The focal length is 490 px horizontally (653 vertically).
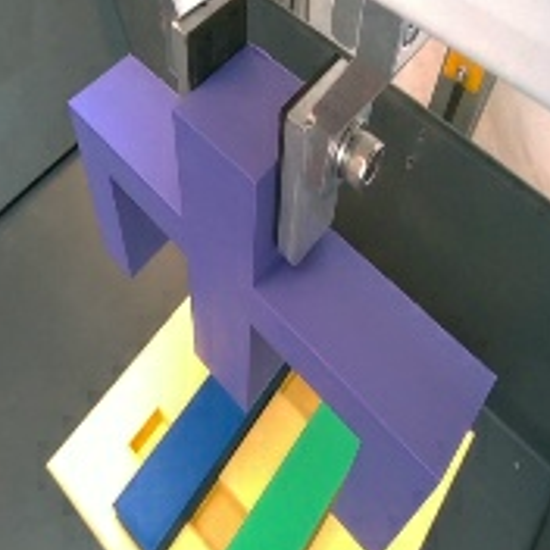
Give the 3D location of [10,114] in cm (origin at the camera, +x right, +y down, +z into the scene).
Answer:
(-28.5, -13.1, 50.2)

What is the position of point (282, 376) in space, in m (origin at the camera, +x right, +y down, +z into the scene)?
(0.006, 0.060, 0.387)

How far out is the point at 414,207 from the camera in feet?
1.380

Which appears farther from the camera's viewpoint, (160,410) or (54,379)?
(54,379)

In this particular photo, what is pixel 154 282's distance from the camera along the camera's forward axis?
480 millimetres

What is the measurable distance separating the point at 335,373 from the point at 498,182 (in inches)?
11.16

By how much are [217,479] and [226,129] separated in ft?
0.897

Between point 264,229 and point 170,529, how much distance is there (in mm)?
235

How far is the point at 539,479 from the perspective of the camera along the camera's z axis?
43.5cm

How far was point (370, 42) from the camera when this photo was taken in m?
0.109

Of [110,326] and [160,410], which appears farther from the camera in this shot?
[110,326]

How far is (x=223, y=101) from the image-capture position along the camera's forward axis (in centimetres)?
12.7

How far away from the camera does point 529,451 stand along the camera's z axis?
0.445 metres

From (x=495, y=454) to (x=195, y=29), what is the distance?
0.417 meters

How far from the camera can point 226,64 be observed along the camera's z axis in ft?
0.441

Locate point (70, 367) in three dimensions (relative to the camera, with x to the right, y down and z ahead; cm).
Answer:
(-18.9, 6.4, 43.3)

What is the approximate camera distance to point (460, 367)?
0.134 metres

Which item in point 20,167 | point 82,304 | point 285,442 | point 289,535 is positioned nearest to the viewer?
point 289,535

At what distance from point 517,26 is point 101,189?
15.8cm

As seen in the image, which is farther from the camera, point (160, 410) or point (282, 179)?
point (160, 410)

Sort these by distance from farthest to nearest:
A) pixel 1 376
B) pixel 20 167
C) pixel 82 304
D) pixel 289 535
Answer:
pixel 20 167
pixel 82 304
pixel 1 376
pixel 289 535

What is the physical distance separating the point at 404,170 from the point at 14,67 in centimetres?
41.2

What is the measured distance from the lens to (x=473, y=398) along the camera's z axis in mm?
130
